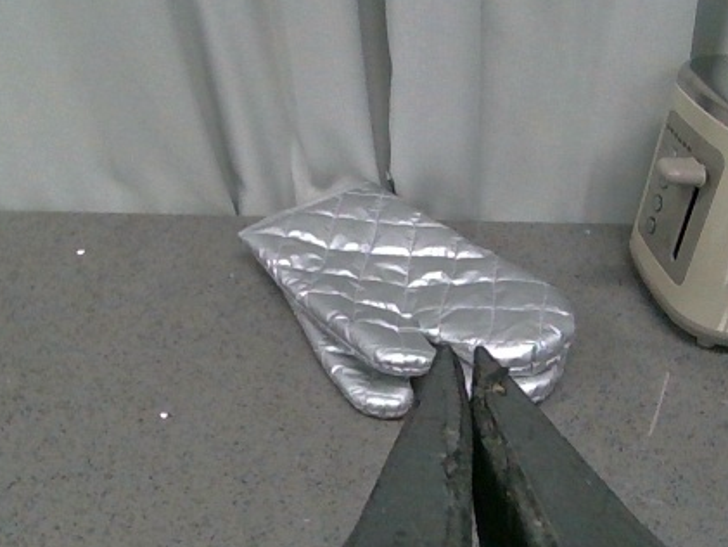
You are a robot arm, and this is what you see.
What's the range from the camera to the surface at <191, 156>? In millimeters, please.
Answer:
Around 651 mm.
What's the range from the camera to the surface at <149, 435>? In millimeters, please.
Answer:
Around 459 mm.
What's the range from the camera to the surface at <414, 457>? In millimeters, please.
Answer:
Around 75 mm.
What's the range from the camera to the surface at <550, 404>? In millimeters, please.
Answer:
Around 486 mm.
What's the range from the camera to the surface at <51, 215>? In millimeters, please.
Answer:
Around 688 mm.
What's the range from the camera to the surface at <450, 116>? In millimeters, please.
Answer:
Around 605 mm.
